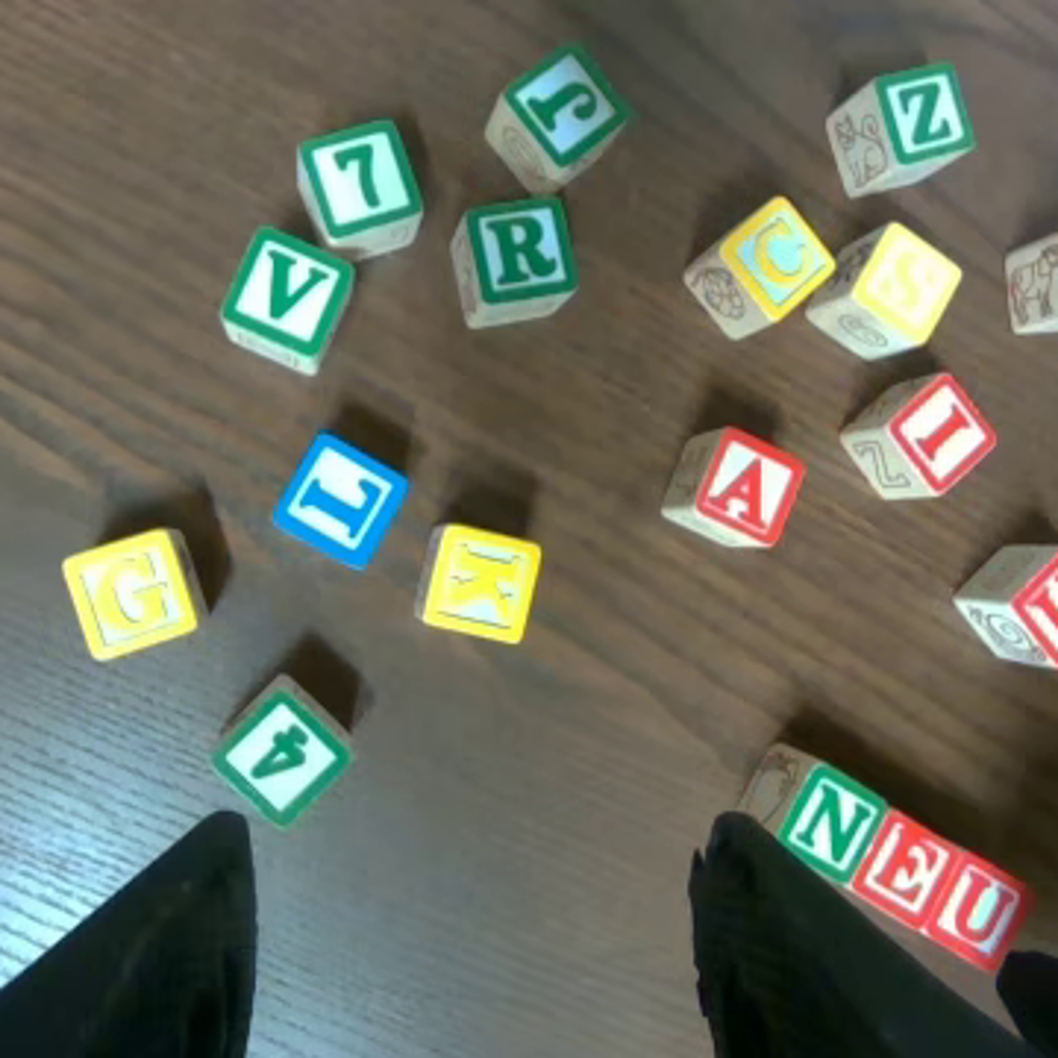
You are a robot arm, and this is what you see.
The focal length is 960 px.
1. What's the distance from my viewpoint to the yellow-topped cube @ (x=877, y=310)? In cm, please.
It's 30.1 cm away.
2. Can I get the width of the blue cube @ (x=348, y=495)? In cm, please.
Around 3.0 cm, I'd say.
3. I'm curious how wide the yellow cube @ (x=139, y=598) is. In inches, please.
About 1.3 in across.
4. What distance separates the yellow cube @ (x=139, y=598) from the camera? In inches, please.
Approximately 10.4 in.
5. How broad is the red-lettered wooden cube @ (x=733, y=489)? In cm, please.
roughly 3.6 cm
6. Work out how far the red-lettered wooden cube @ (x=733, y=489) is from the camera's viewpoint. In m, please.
Approximately 0.293 m.
